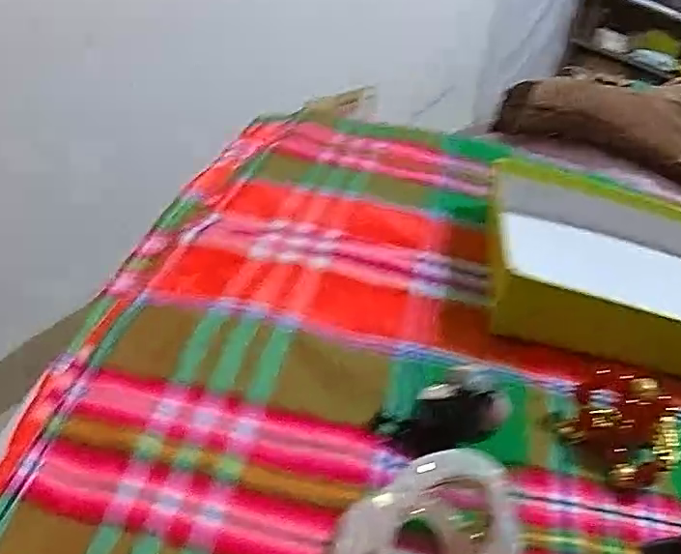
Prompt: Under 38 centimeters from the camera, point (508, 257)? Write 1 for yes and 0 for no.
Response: 1

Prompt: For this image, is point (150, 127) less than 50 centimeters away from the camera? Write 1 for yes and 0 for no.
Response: 0

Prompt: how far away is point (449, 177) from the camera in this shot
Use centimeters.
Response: around 41.9 centimeters

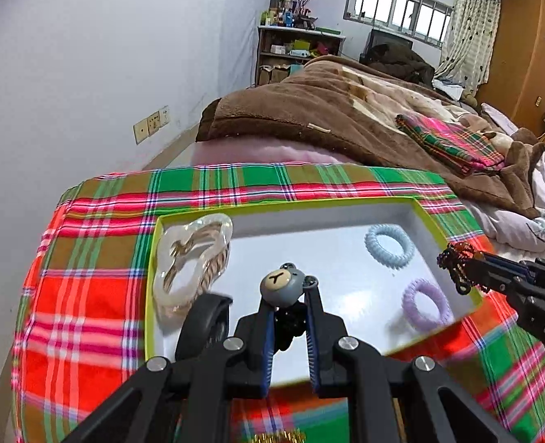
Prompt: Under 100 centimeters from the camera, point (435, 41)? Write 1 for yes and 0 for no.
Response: 0

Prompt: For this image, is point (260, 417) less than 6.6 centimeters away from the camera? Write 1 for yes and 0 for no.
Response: 0

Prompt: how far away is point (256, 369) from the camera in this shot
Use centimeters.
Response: around 7.0 centimeters

